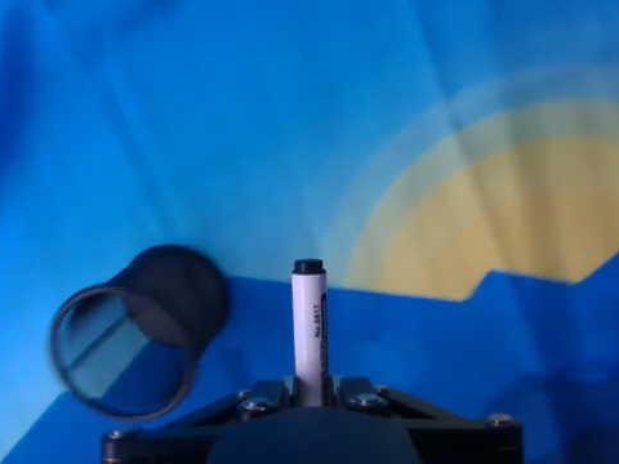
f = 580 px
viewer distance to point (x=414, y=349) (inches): 16.9
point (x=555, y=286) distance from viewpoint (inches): 15.9
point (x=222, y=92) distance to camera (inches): 15.8
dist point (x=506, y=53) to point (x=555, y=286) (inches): 6.4
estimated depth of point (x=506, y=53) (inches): 14.6
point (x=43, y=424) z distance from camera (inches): 19.3
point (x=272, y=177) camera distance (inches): 16.2
